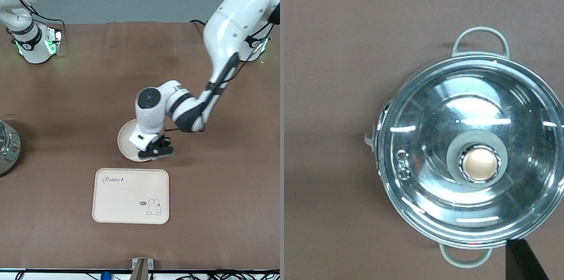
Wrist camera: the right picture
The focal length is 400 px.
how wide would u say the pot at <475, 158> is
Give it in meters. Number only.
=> 0.239
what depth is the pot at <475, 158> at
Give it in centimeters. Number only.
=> 43.3
